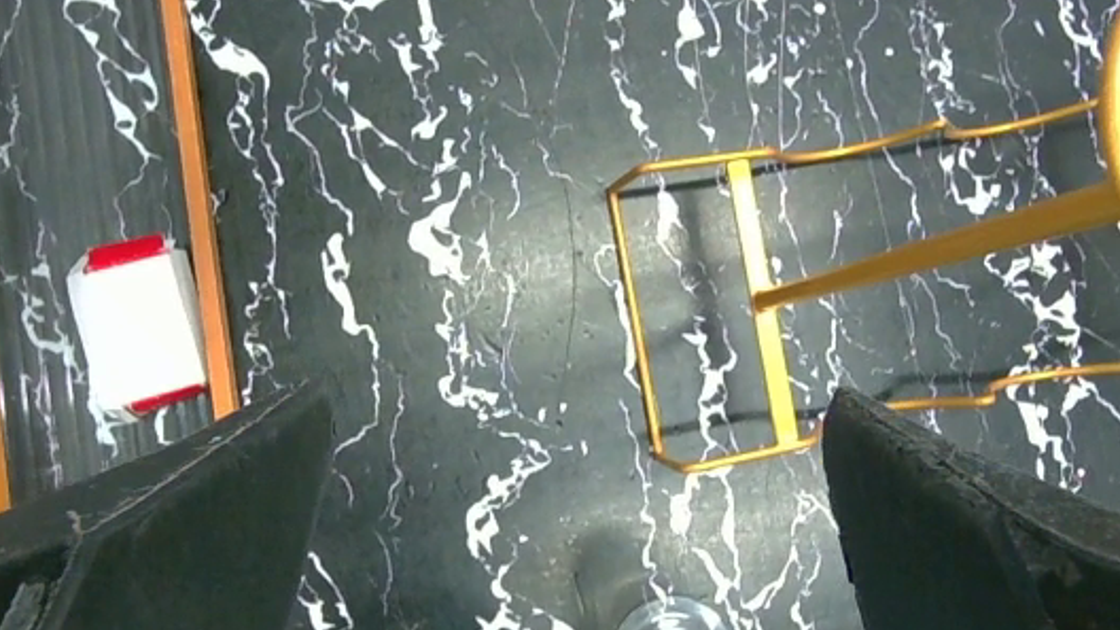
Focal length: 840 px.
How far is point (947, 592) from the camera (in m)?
0.097
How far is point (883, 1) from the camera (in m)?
0.488
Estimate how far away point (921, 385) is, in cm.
47.4
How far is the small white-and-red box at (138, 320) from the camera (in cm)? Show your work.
Actual size ≈ 8.0 cm
Edge pixels: (121, 243), (158, 406)
Size in pixels = √((158 − 121)² + (406 − 243)²) = 167 px
Depth = focal length × actual size ÷ size in pixels = 840 × 8.0 ÷ 167 = 40.2 cm
